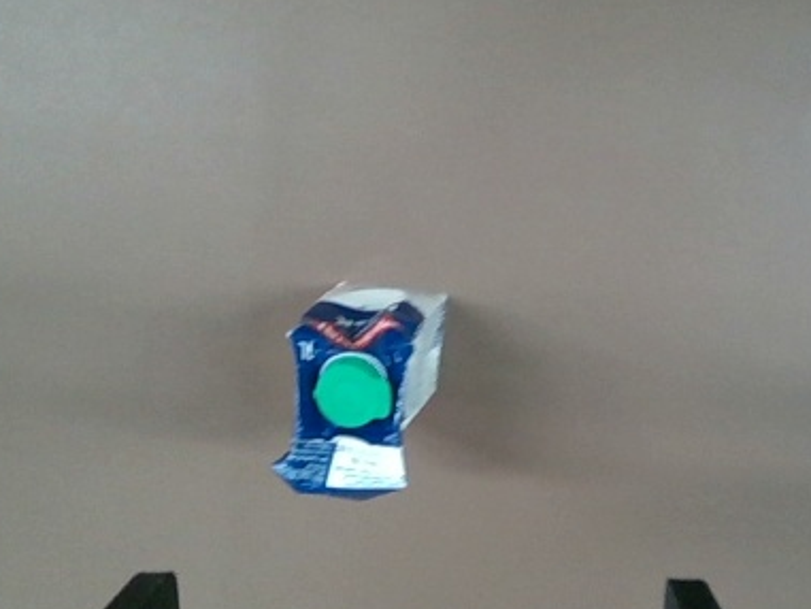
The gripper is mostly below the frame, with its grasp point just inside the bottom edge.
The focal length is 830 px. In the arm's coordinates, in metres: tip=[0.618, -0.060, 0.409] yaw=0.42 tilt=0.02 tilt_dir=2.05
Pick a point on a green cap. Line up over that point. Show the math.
Green cap: pixel (354, 392)
Where the gripper would land: (463, 327)
Error right in the picture ≈ -0.046 m
Error up in the picture ≈ -0.003 m
Picture right, in the arm's axes = (cos(yaw), sin(yaw)) = (cos(0.42), sin(0.42)) = (0.913, 0.408)
Picture up, in the arm's axes = (-sin(yaw), cos(yaw)) = (-0.408, 0.913)
Move = error right · picture right + error up · picture up = -0.046 · (0.913, 0.408) + (-0.003) · (-0.408, 0.913) = (-0.041, -0.022) m
New position = tip + move = (0.618, -0.060) + (-0.041, -0.022) = (0.577, -0.082) m
Length of the move = √((-0.041)² + (-0.022)²) = 0.047 m
Lined up before the move (within 0.02 m)? 0.047 ≥ 0.02, so no
